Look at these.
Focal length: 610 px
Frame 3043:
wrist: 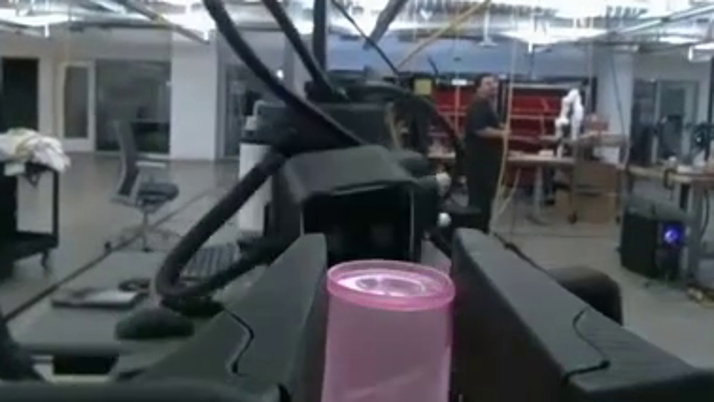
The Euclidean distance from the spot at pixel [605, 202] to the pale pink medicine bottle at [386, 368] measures 16.6 ft.
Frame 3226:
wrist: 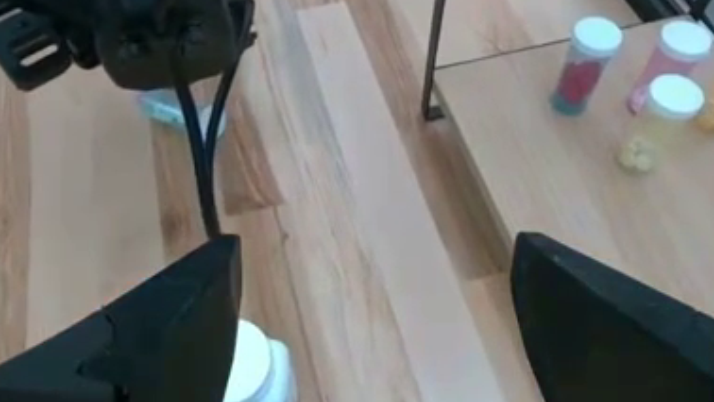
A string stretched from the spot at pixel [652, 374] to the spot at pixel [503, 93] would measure 1.2 ft.
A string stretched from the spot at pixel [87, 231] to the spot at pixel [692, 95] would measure 1.2 ft.
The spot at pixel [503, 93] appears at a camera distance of 1.3 ft.
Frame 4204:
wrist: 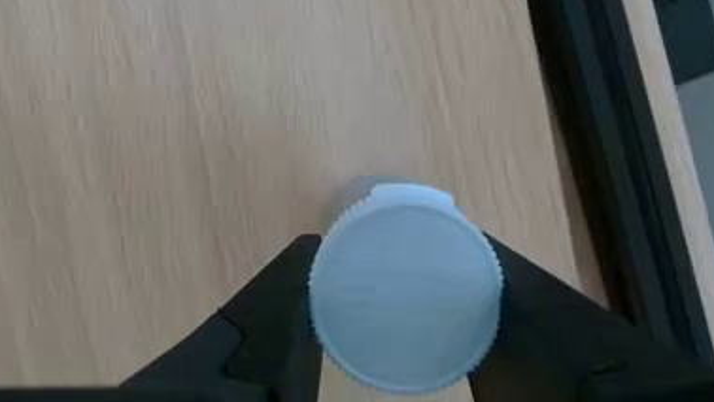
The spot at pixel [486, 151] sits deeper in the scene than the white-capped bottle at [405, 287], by 0.2 ft.
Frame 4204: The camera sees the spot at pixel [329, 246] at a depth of 0.3 ft.
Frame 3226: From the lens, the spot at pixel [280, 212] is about 1.4 ft away.
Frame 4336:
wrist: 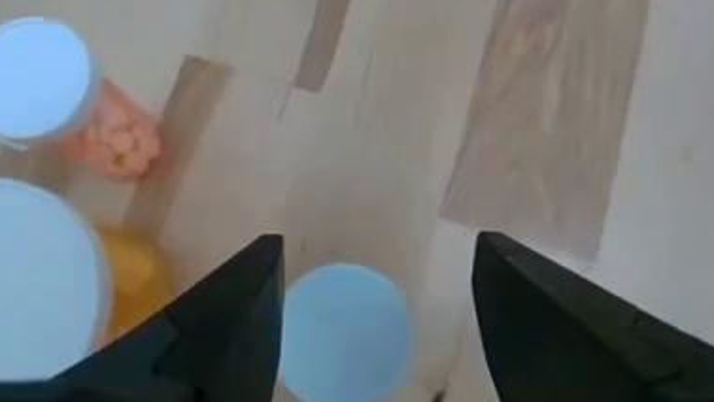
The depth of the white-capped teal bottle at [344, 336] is 0.4 ft.
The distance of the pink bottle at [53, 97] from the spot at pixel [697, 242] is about 0.6 ft.
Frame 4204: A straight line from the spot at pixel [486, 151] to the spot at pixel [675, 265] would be 0.3 ft long.
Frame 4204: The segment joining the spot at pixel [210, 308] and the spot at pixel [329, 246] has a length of 0.2 ft.
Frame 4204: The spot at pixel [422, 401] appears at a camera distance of 0.5 ft.
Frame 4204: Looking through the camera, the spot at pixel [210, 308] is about 0.5 ft away.
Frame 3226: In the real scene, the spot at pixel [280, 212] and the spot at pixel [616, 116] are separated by 0.7 ft, point to point.
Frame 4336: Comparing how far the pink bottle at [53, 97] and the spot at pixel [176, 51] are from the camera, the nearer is the pink bottle at [53, 97].
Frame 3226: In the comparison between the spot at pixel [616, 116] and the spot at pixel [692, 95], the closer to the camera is the spot at pixel [692, 95].
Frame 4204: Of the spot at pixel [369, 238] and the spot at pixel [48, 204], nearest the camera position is the spot at pixel [369, 238].
